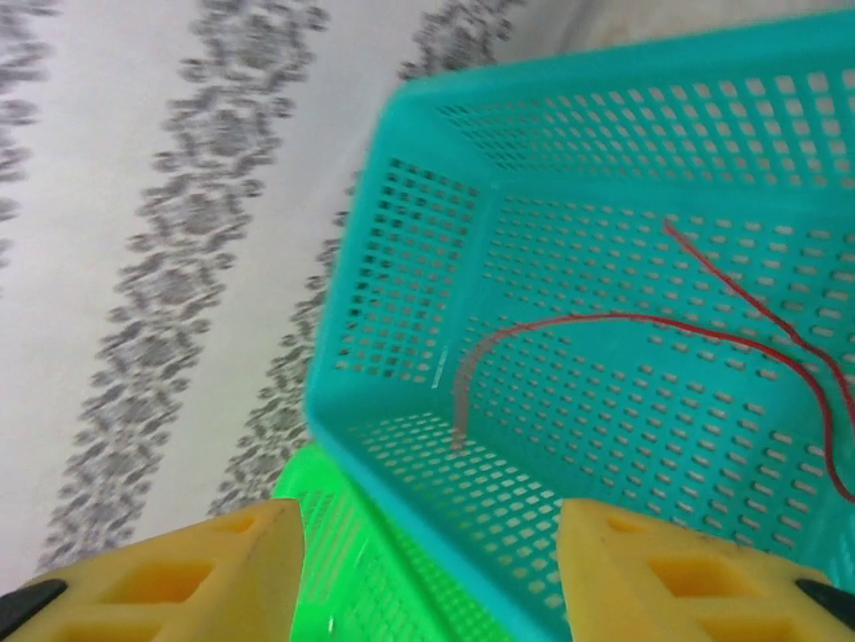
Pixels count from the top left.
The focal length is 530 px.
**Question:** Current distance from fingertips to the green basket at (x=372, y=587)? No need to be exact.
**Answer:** Distance is 43 cm.

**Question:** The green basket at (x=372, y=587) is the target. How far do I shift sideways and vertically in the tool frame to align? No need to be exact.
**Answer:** The alignment correction needed for the green basket at (x=372, y=587) in the tool frame is 5 cm left and 34 cm down.

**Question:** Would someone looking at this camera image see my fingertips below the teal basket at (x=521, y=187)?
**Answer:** Yes.

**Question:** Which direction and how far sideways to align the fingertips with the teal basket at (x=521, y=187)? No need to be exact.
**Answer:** 7 cm right to line up with the teal basket at (x=521, y=187).

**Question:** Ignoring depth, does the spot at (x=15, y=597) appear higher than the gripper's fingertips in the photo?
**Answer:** No.

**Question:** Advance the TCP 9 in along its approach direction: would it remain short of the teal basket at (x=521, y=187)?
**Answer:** yes

